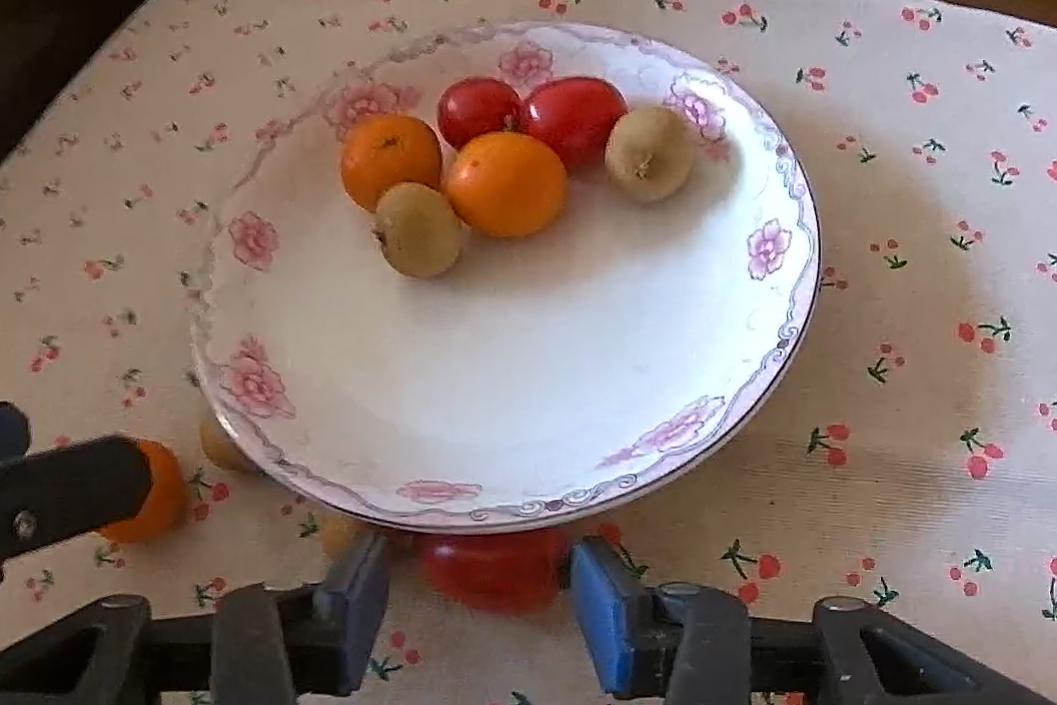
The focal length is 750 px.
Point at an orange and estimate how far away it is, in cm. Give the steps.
Pixel: (506, 181)
Edges: (455, 159), (560, 211)
Apparent size = √((560 − 455)² + (211 − 159)²) = 117 px
Real size ≈ 3.5 cm
Distance from the camera = focal length × real size ÷ apparent size = 750 × 3.5 ÷ 117 = 22.4 cm
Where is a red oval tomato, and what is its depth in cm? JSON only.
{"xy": [500, 570], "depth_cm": 17.2}
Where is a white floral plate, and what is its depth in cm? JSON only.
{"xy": [546, 381], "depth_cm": 21.1}
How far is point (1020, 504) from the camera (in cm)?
16.8
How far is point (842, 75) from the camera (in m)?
0.251
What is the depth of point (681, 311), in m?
0.209
